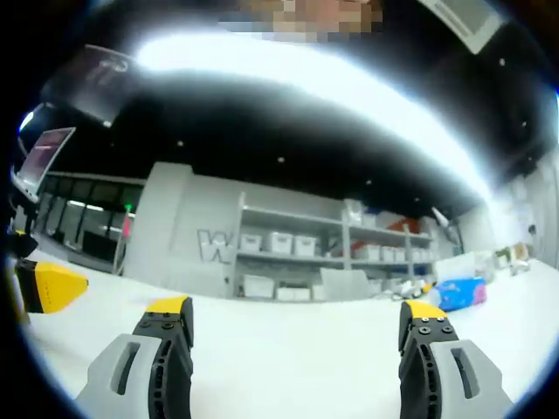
From the lens, the white table at (x=288, y=358) is about 0.17 meters away.
Seen from the camera, the spot at (x=371, y=229) lies at a depth of 2.82 meters.
The z-distance from the camera to the spot at (x=361, y=259) is 2.82 meters.
The camera sees the spot at (x=342, y=172) at a depth of 2.84 meters.
The spot at (x=391, y=120) lies at roughly 1.82 meters from the camera.
